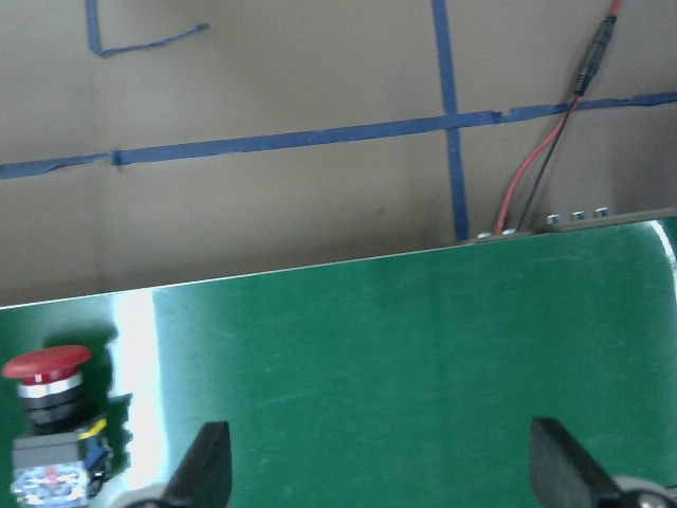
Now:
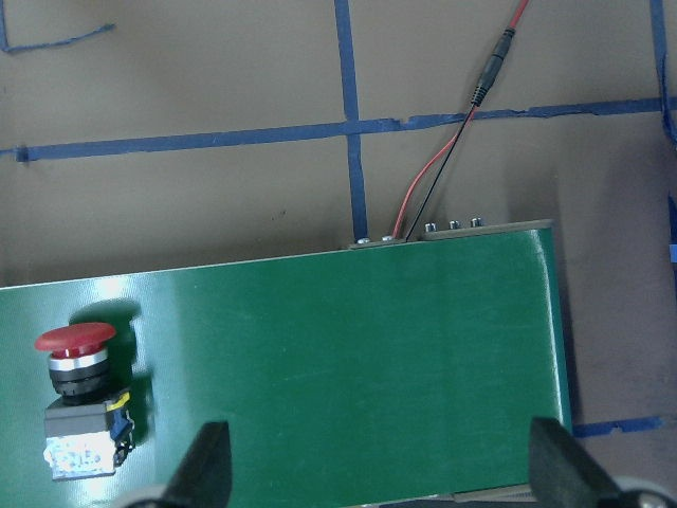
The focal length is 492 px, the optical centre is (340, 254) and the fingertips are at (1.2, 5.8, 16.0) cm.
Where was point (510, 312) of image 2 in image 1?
[630, 311]
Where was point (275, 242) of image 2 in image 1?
[373, 242]
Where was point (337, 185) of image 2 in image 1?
[437, 181]
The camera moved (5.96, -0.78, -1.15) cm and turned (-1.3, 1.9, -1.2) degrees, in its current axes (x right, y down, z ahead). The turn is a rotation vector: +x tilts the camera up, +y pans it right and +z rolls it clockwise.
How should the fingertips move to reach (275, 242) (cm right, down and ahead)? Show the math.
In image 1: (373, 242)
Lens distortion: small
With the camera's turn undone = (373, 242) rotated by (1.3, -1.9, 1.2) degrees = (357, 231)
Parallax in x = 357 - 275 = 82 px
Pixels from centre = 357 - 340 = 17 px
Depth = (focal length · move right - pixels from centre · move ahead) / parallax = (492 · 5.96 - 17 · (-1.15)) / 82 = (2932.32 - (-19.55)) / 82 = 2951.87 / 82 = 36.0 cm
Right of the camera = (x - centre x) · depth / focal length = (275 - 340) · 36.0 / 492 = -4.8 cm
Down from the camera = (y - centre y) · depth / focal length = (242 - 254) · 36.0 / 492 = -0.9 cm
From the fingertips = (right, down, depth) - fingertips = (-4.8, -0.9, 36.0) - (1.2, 5.8, 16.0) = (-6.0, -6.7, 20.0) cm
Would closing now pinch that exact spot? no
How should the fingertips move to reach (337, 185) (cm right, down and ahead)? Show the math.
In image 1: (437, 181)
Lens distortion: small
With the camera's turn undone = (437, 181) rotated by (1.3, -1.9, 1.2) degrees = (422, 172)
Parallax in x = 422 - 337 = 85 px
Pixels from centre = 422 - 340 = 82 px
Depth = (focal length · move right - pixels from centre · move ahead) / parallax = (492 · 5.96 - 82 · (-1.15)) / 85 = (2932.32 - (-94.3)) / 85 = 3026.62 / 85 = 35.6 cm
Right of the camera = (x - centre x) · depth / focal length = (337 - 340) · 35.6 / 492 = -0.2 cm
Down from the camera = (y - centre y) · depth / focal length = (185 - 254) · 35.6 / 492 = -5.0 cm
From the fingertips = (right, down, depth) - fingertips = (-0.2, -5.0, 35.6) - (1.2, 5.8, 16.0) = (-1.4, -10.8, 19.6) cm
Would closing now pinch that exact spot? no
